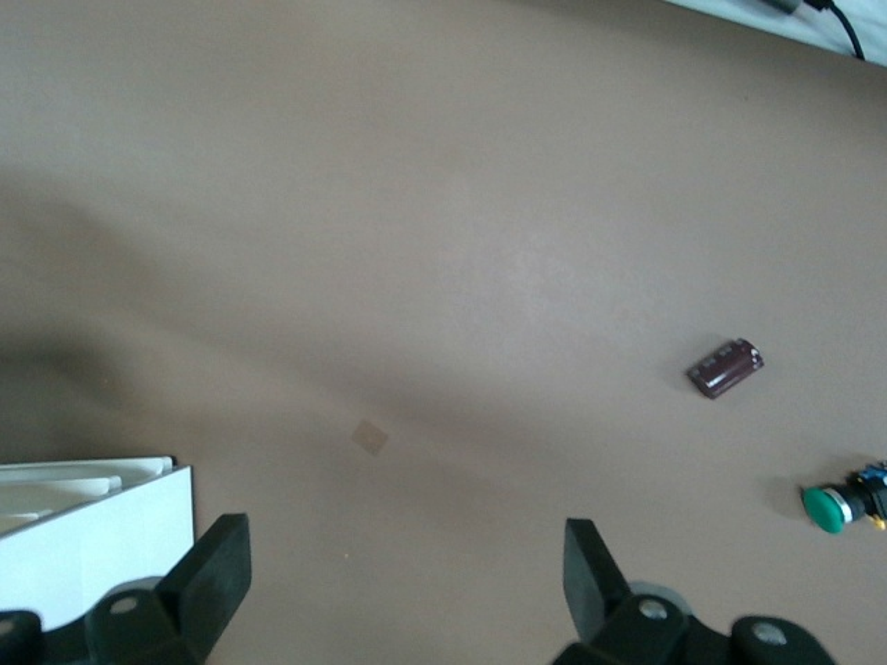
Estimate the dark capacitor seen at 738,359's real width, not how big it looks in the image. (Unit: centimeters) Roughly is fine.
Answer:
3 cm
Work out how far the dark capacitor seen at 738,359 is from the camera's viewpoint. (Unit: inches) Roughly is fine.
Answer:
17 in
